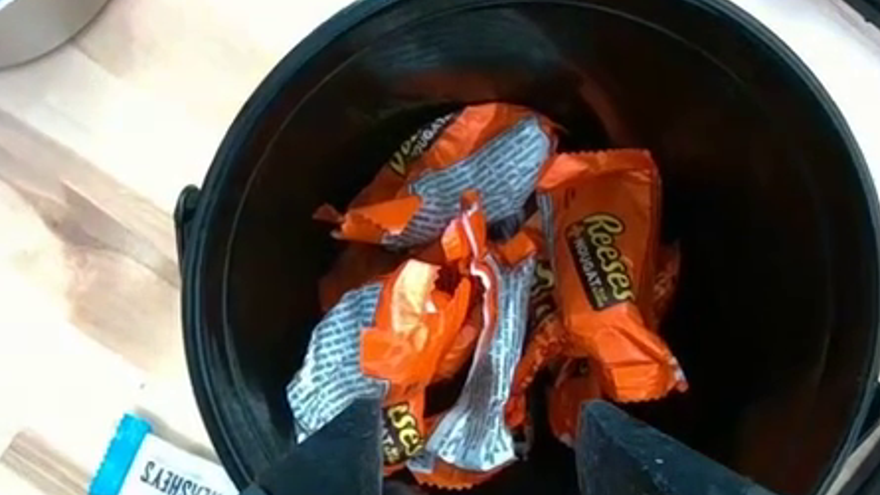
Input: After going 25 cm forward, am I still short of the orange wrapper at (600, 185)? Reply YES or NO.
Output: NO
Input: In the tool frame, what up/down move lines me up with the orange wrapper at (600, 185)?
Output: Up by 2.7 cm
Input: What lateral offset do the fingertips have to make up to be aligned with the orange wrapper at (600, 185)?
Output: Right by 4.0 cm
